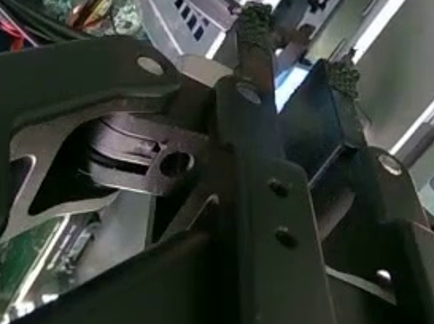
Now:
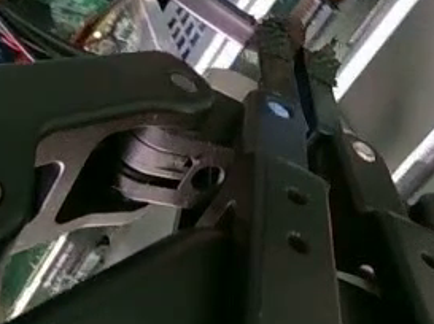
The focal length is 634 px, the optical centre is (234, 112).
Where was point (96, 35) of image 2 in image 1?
[94, 16]
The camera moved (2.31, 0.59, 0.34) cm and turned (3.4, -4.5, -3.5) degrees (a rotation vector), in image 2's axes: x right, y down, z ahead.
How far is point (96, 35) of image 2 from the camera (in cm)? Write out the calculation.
Match in image 1: (94, 16)
Lens distortion: small
Corrected for the turn = (94, 16) rotated by (-3.4, 4.5, 3.5) degrees = (151, 49)
Parallax in x = 151 - 96 = 55 px
Pixels from centre = 151 - 234 = -83 px
Depth = (focal length * move right - pixels from centre * move ahead) / parallax = (634 * 2.31 - (-83) * 0.34) / 55 = (1464.54 - (-28.22)) / 55 = 1492.76 / 55 = 27.1 cm
